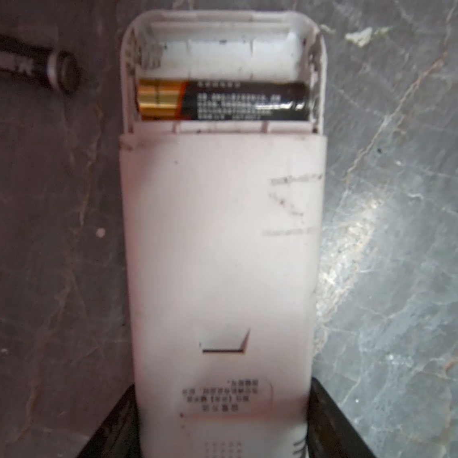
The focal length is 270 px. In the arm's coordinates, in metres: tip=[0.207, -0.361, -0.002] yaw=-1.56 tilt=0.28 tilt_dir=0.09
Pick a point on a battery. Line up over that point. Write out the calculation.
Battery: at (202, 100)
Spot straight below the gripper: (219, 398)
Offset right in the picture ≈ -0.003 m
Offset up in the picture ≈ 0.087 m
Picture right, in the arm's axes = (cos(yaw), sin(yaw)) = (cos(-1.56), sin(-1.56)) = (0.011, -1.000)
Picture up, in the arm's axes = (-sin(yaw), cos(yaw)) = (1.000, 0.011)
Move = offset right × picture right + offset up × picture up = -0.003 × (0.011, -1.000) + 0.087 × (1.000, 0.011) = (0.087, 0.004) m
New position = tip + move = (0.207, -0.361) + (0.087, 0.004) = (0.294, -0.357) m
Distance to move = √(0.087² + 0.004²) = 0.087 m
Lined up before the move (within 0.02 m)? 0.087 ≥ 0.02, so no
